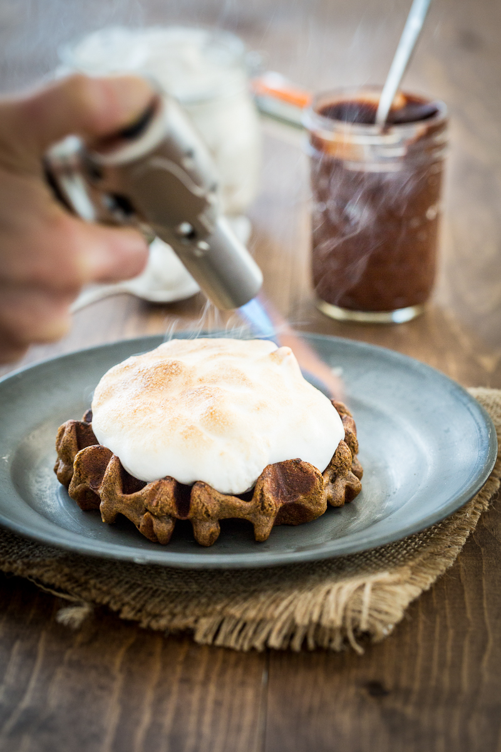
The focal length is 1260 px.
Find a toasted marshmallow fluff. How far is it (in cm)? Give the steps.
Position in the image: (214, 413)
Edge pixels: (92, 408), (340, 420)
Size in the image = √((340 − 92)² + (420 − 408)²) = 248 px
Real size ≈ 8.4 cm
Distance from the camera = focal length × real size / size in the image = 1260 × 8.4 / 248 = 42.7 cm
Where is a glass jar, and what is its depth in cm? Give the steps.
Position in the image: (375, 204)
Edge pixels: (372, 322), (375, 87)
Size in the image = √((375 − 372)² + (322 − 87)²) = 235 px
Real size ≈ 10.8 cm
Distance from the camera = focal length × real size / size in the image = 1260 × 10.8 / 235 = 57.9 cm
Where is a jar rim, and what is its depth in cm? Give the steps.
Position in the image: (366, 128)
Edge pixels: (302, 114), (447, 116)
Size in the image = √((447 − 302)² + (116 − 114)²) = 145 px
Real size ≈ 6.6 cm
Distance from the camera = focal length × real size / size in the image = 1260 × 6.6 / 145 = 57.4 cm
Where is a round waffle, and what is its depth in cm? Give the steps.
Position in the image: (203, 500)
Edge pixels: (59, 480), (358, 491)
Size in the image = √((358 − 59)² + (491 − 480)²) = 299 px
Real size ≈ 10.0 cm
Distance from the camera = focal length × real size / size in the image = 1260 × 10.0 / 299 = 42.1 cm
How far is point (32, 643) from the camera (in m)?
0.40
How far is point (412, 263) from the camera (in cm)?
58.9
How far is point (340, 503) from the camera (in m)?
0.43
